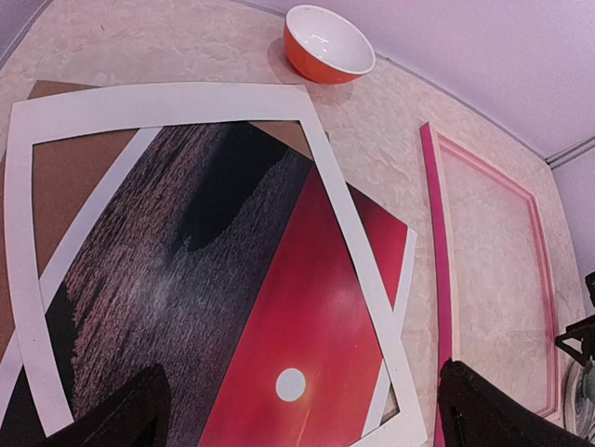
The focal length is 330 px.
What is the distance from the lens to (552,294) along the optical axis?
46.1cm

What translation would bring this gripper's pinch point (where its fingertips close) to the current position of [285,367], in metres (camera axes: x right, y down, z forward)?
(-0.011, 0.058, 0.140)

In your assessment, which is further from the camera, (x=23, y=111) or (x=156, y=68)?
(x=156, y=68)

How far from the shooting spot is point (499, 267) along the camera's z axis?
0.420 m

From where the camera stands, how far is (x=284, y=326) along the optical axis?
9.71 inches

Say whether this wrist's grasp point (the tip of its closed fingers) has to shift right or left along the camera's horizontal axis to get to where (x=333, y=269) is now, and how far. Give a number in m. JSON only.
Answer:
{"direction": "right", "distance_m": 0.029}

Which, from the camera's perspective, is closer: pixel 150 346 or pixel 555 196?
pixel 150 346

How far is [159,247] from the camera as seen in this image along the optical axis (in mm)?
225

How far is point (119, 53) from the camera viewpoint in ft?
0.869

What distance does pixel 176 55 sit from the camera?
293 mm

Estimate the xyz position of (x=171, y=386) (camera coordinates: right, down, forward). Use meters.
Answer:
(-0.087, 0.110, 0.194)

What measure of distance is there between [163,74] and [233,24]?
0.424 feet

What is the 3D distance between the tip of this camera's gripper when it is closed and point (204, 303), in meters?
0.149

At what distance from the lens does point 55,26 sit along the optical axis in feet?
0.784

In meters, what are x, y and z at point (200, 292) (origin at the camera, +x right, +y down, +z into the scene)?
(-0.071, 0.050, 0.227)

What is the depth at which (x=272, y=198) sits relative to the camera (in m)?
0.281

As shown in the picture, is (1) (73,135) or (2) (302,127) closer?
(1) (73,135)

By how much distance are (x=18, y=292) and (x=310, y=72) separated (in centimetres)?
34.2

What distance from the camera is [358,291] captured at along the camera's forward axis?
0.943 feet

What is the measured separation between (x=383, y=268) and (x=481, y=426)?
0.816 feet

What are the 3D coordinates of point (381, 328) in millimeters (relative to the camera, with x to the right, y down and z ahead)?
(76, 95, 285)

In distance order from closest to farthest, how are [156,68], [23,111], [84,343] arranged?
[84,343] → [23,111] → [156,68]

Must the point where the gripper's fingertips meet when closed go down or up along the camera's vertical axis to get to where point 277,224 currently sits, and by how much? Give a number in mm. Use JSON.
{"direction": "up", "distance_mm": 50}

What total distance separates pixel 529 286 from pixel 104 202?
0.593 meters

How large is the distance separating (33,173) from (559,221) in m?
0.947

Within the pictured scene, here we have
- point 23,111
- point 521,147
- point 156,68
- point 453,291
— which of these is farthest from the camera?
point 521,147

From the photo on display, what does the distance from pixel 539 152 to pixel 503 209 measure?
0.426 m
